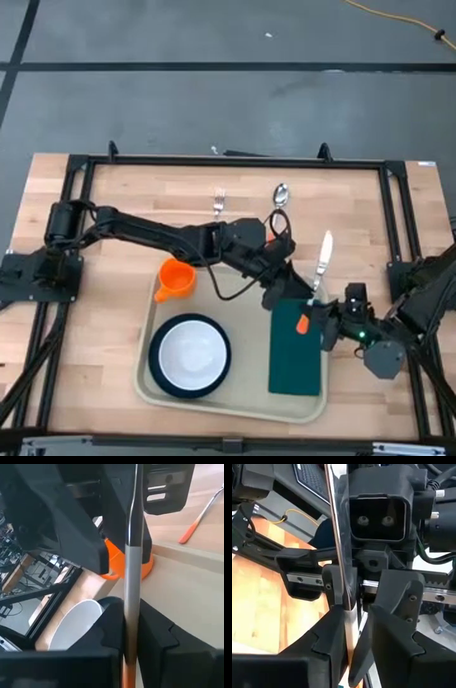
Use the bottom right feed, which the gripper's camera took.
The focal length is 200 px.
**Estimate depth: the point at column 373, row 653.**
9.1cm.

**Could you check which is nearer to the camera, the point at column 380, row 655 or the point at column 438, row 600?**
The point at column 380, row 655.

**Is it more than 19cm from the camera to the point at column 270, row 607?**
Yes.

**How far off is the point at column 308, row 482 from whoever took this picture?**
72.8cm.

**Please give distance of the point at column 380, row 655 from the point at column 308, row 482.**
76.0cm.

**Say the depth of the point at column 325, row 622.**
8.0cm.

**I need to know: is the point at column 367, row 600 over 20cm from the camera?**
No.

